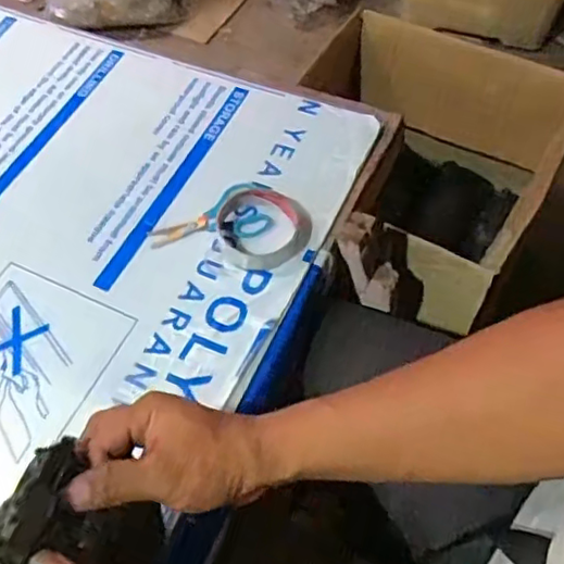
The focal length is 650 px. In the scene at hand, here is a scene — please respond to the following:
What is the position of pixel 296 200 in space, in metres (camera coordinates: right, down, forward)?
(0.014, -0.085, 0.664)

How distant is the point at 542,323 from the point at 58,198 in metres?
0.511

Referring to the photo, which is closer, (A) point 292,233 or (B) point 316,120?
(A) point 292,233

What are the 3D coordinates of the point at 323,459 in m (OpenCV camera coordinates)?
(0.023, 0.099, 0.389)

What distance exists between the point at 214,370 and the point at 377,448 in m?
0.222

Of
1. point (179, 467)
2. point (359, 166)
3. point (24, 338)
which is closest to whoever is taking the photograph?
point (179, 467)

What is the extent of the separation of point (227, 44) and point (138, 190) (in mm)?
893

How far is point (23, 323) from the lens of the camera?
613 millimetres

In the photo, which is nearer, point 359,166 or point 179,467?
point 179,467

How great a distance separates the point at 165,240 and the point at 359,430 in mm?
334

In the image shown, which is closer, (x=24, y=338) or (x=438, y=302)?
(x=24, y=338)

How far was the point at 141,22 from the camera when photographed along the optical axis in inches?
56.32

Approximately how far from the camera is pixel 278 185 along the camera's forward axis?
673 millimetres

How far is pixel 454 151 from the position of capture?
1031mm

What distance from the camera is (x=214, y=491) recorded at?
0.382m

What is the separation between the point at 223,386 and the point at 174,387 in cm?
4.5

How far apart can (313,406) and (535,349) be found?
5.01 inches

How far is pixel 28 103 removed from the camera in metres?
0.758

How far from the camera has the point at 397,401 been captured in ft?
1.266

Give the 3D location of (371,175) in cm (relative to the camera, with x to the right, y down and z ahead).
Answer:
(9.3, -11.3, 67.7)

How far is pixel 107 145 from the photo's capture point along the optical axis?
722 millimetres

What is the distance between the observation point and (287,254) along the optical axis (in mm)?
628

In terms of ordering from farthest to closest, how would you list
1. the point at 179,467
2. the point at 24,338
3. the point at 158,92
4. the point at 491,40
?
the point at 491,40, the point at 158,92, the point at 24,338, the point at 179,467
